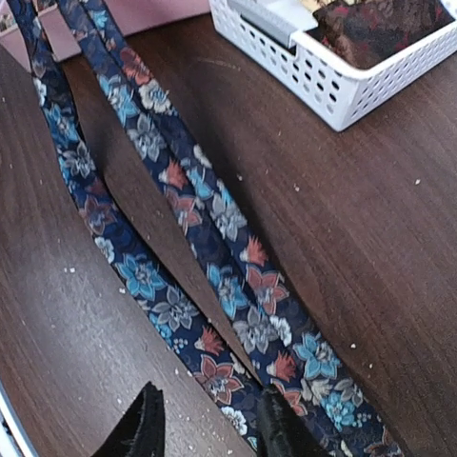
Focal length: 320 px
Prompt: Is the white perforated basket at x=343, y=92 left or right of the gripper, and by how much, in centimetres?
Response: Right: 10.2 cm.

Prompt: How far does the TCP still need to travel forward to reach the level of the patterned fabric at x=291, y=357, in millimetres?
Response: 93 mm.

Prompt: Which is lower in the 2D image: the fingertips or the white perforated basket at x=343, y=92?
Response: The fingertips.

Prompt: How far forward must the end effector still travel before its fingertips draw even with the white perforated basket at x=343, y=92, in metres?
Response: 0.175 m.

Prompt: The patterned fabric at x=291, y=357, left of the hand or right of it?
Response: Right.

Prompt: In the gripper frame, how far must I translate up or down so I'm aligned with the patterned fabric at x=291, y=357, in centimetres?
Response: Down: 8.1 cm.

